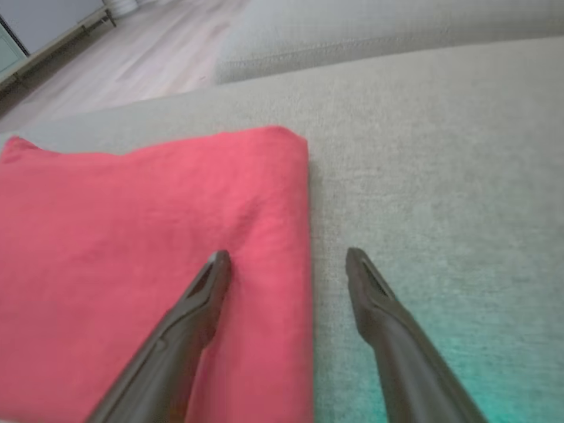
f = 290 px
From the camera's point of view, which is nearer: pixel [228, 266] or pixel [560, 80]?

pixel [228, 266]

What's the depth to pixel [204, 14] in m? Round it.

2.02 metres

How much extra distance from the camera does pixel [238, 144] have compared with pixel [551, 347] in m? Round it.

0.06 metres

